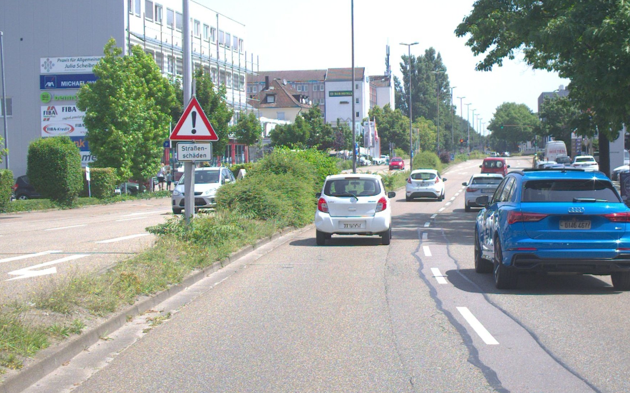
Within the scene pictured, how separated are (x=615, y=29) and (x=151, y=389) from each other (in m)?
19.9

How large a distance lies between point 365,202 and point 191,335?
45.6 ft

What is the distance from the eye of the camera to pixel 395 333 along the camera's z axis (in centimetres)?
1187

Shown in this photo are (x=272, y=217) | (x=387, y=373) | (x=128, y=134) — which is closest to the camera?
(x=387, y=373)

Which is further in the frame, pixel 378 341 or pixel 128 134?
pixel 128 134

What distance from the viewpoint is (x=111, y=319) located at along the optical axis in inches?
464

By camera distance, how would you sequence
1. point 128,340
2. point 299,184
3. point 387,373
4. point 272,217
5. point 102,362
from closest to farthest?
point 387,373, point 102,362, point 128,340, point 272,217, point 299,184

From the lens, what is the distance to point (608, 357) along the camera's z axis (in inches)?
412

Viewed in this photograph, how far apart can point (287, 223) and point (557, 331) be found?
1852 centimetres

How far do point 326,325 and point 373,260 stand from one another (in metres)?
9.45

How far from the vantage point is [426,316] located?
13.3m

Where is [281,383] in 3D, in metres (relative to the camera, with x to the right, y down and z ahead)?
(-0.25, 1.37, 9.10)

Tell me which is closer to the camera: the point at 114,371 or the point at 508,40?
the point at 114,371

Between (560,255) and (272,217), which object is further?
(272,217)

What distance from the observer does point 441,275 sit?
1871 cm

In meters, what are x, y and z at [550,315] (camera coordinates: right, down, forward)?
(2.60, 1.31, 13.61)

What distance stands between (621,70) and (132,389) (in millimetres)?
20594

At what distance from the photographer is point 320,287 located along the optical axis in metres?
16.7

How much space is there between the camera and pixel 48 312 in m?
11.1

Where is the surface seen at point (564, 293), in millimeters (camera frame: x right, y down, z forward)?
(3216, 1248, 15902)

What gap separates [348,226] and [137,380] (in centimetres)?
1625

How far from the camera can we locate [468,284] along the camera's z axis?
1724 cm

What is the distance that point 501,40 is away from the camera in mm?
40436
